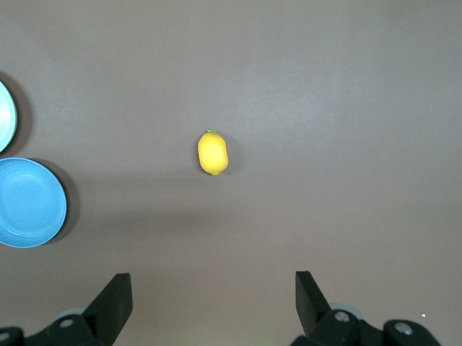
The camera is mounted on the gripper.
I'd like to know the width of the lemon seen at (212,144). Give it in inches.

2.1 inches.

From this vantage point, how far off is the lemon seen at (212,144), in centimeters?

53.7 centimeters.

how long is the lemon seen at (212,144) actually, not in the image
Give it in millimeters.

93 millimeters.

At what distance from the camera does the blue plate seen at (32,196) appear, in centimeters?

60.7 centimeters.

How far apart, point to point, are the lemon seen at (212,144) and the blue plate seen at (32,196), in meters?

0.420 meters.

